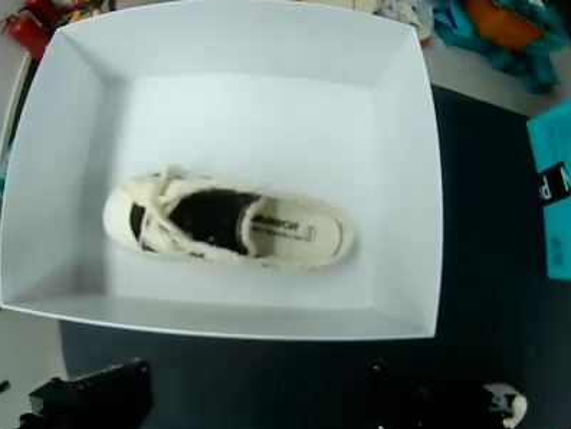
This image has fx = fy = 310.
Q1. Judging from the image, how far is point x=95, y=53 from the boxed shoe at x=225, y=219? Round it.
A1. 27 centimetres

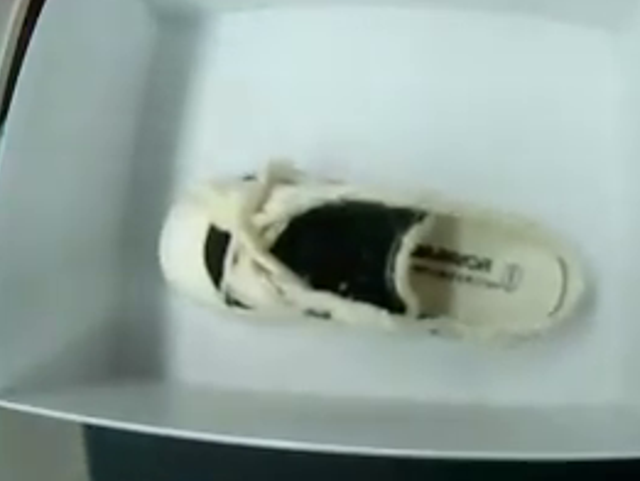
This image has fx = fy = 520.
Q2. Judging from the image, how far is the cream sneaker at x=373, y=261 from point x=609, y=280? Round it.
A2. 17 centimetres

